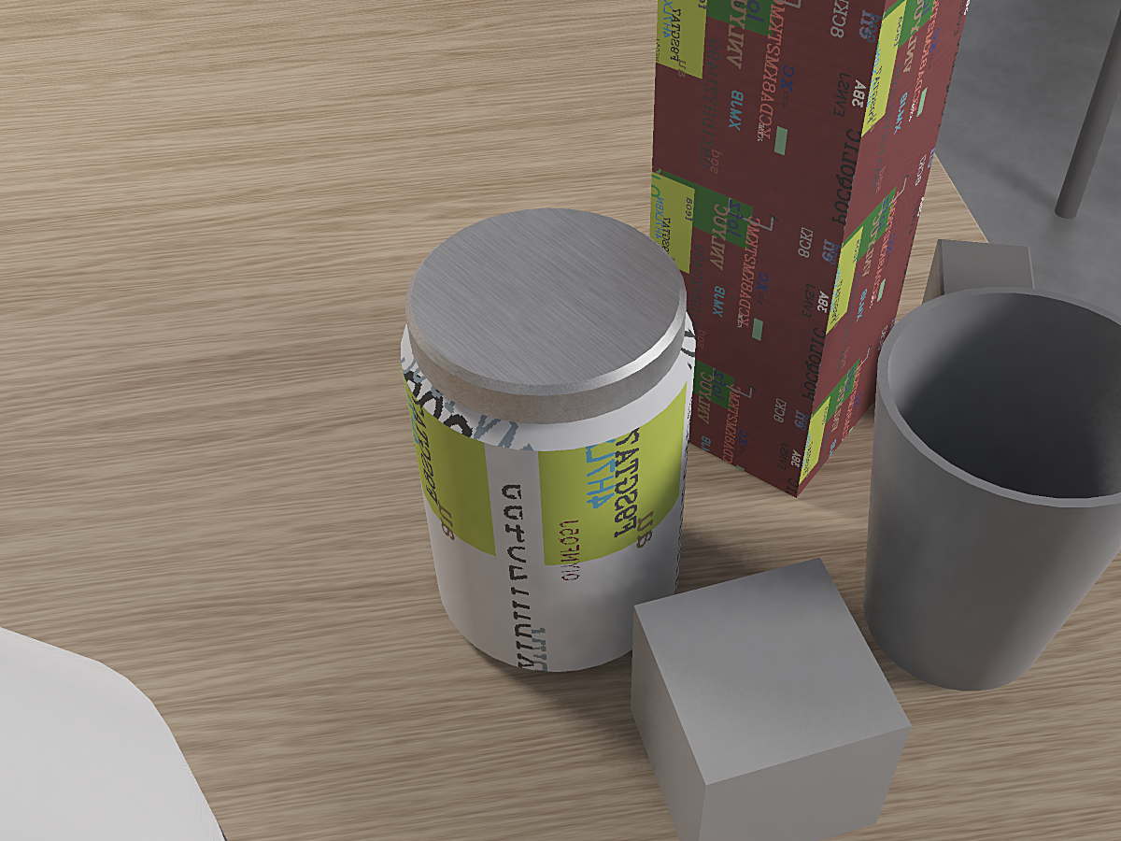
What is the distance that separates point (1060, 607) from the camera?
1.220ft

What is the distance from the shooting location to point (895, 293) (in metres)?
0.459

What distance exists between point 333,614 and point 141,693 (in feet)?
0.775

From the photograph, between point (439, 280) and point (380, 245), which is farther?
point (380, 245)

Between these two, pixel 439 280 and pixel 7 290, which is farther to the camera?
pixel 7 290

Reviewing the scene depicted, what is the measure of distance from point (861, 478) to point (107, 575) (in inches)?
11.36

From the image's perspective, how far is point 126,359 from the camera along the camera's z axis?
0.536m

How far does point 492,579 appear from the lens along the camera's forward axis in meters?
0.385

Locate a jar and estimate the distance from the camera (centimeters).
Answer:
(550,430), 33.4 centimeters

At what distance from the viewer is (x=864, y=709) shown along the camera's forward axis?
0.342 m

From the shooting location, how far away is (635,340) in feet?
1.097

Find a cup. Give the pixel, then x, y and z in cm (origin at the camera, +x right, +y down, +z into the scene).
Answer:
(1009, 426), at (15.0, 0.2, 41.1)

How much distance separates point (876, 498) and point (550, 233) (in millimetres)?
130

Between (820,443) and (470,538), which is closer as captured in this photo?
(470,538)

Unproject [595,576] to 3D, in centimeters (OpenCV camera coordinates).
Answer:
(1.1, 4.8, 38.0)

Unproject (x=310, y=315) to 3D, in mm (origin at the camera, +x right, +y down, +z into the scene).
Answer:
(-112, -47, 553)

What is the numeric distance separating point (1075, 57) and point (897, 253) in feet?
5.429

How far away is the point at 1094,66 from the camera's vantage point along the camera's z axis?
6.072ft

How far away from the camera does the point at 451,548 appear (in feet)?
1.278
